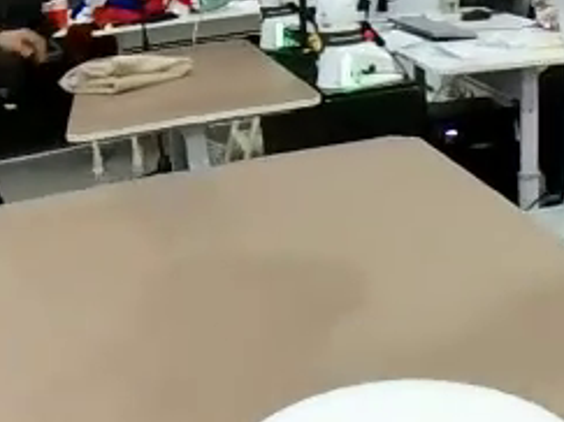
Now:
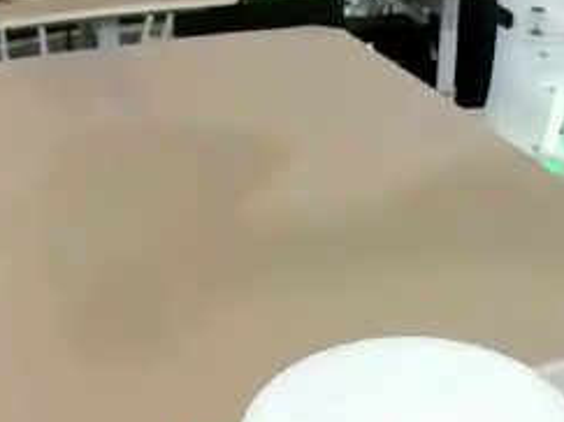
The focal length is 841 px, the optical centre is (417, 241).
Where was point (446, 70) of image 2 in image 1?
[530, 152]
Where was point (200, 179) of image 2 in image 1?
[286, 313]
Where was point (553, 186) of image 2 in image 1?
out of view
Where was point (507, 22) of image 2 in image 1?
out of view
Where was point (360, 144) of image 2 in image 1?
[439, 267]
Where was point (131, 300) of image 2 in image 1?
out of view
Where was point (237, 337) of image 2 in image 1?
out of view
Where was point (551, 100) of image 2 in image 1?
out of view
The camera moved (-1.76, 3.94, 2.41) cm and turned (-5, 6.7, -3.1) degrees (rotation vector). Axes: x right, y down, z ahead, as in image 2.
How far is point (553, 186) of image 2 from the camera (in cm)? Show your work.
Same point in image 1: out of view, so can't triangulate
Depth ≈ 64.0 cm
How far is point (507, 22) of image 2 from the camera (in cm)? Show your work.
Same point in image 1: out of view, so can't triangulate
Depth ≈ 99.6 cm
